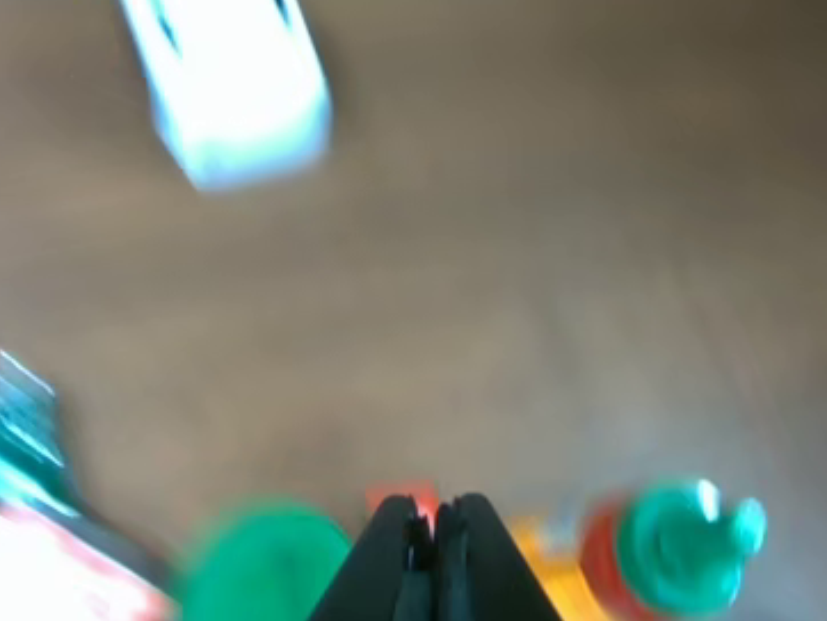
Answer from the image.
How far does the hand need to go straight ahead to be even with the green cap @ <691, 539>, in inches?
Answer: Something like 3.8 in.
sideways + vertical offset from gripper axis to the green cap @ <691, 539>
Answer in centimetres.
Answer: Move 7.7 cm to the right and 10.2 cm down.
